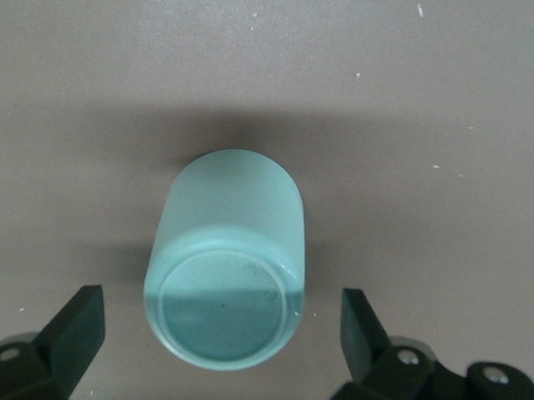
can see the mint cup:
Yes.
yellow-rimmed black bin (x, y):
Not found.
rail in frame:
No.
